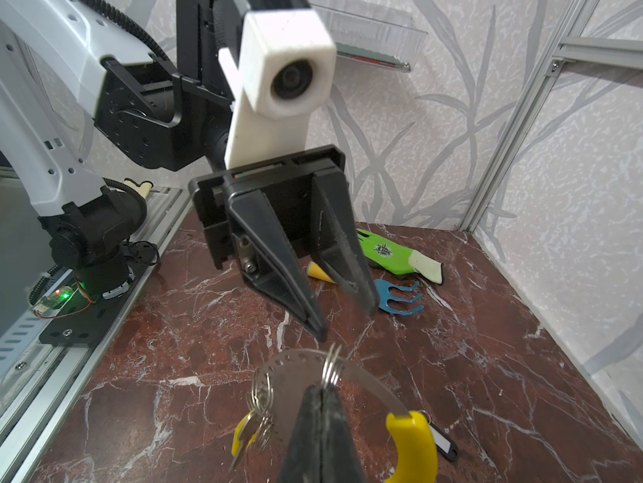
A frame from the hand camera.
### What's the distance to the white label at [444, 441] from the camera position?
Options: 32.9 centimeters | 16.6 centimeters
32.9 centimeters

### How far away does the point at [226, 296] sit from the point where this was shot?
Options: 45.2 centimeters | 74.8 centimeters
45.2 centimeters

### I need to know which of the point at [50, 179] and the point at [577, 331] is farther from the camera.
Options: the point at [50, 179] | the point at [577, 331]
the point at [577, 331]

### the camera and the point at [560, 332] more than 20 centimeters apart?
Options: Yes | No
Yes

### Quick one: depth of the point at [527, 329]?
Options: 82.3 centimeters | 49.3 centimeters
49.3 centimeters

### Could you estimate how far the point at [46, 120] is from the camera?
Options: 15.6 centimeters | 29.2 centimeters
29.2 centimeters

### how far the white label at [444, 441] from the point at [226, 296]
Options: 36.0 centimeters | 79.0 centimeters | 16.4 centimeters | 7.5 centimeters
36.0 centimeters

